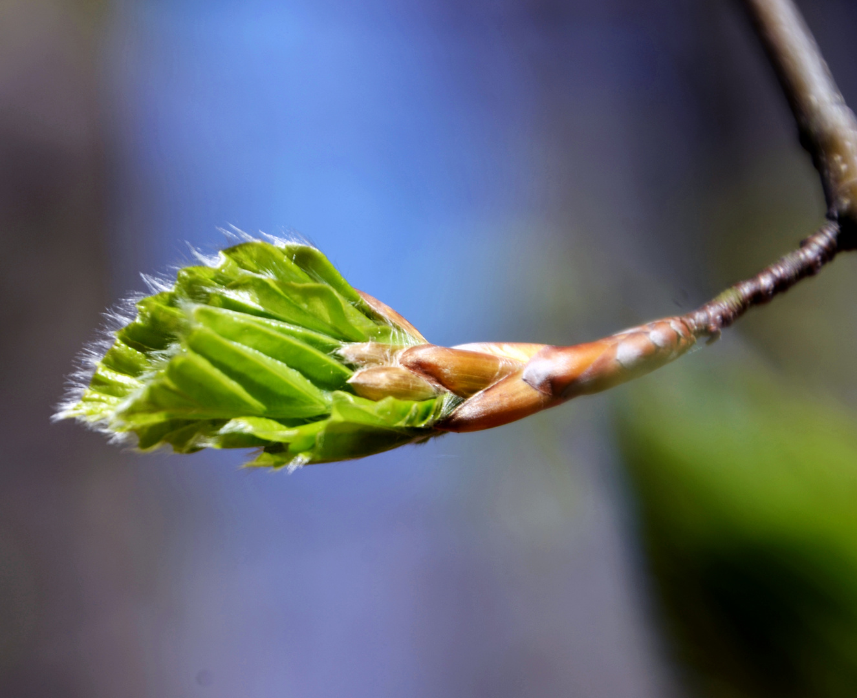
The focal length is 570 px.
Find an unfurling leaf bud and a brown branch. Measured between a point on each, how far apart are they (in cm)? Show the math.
Unfurling leaf bud: at (323, 364), depth ~ 2.8 cm
Brown branch: at (765, 282), depth ~ 3.6 cm
Offset across the image ~ 2.7 cm
Depth offset = 3.6 - 2.8 = 0.8 cm
Straight-line distance = sqrt(offset across the image**2 + depth offset**2) = sqrt(2.7**2 + 0.8**2) = 2.8 cm
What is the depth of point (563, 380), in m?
0.028
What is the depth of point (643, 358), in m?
0.029
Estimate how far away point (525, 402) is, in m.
0.028
